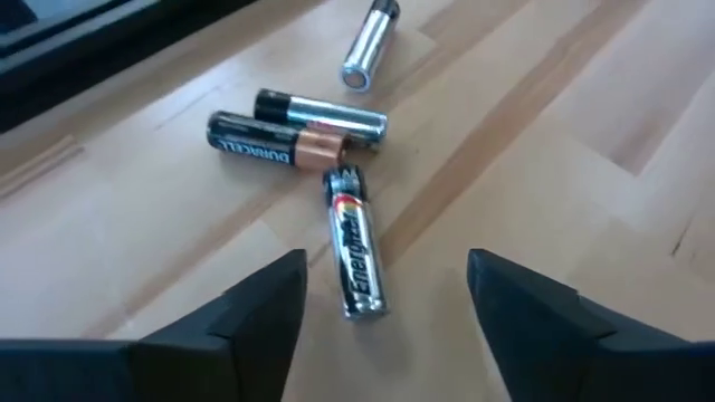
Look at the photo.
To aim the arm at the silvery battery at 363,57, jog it 1 centimetre left and 6 centimetres up.
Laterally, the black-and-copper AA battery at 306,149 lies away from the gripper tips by 3 centimetres left.
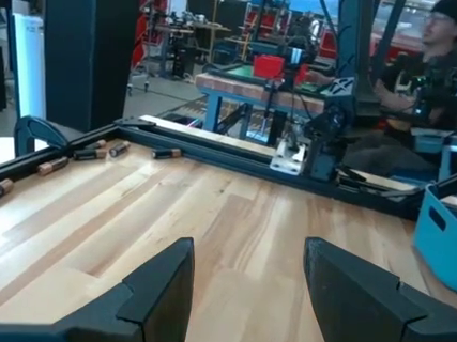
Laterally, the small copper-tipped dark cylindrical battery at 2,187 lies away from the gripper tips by 26 centimetres left.
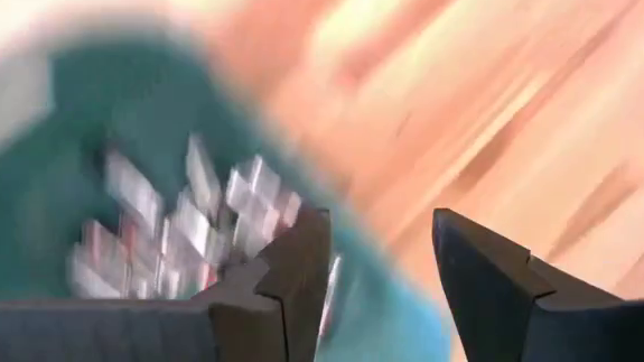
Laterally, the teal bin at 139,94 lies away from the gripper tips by 12 centimetres left.
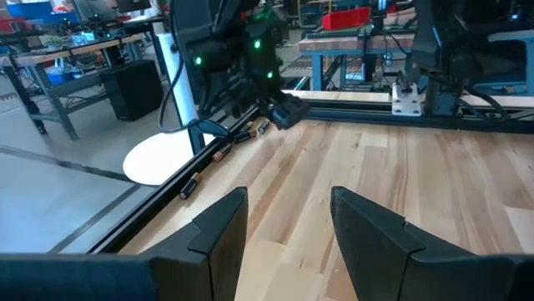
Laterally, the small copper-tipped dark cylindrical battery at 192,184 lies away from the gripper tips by 12 centimetres left.
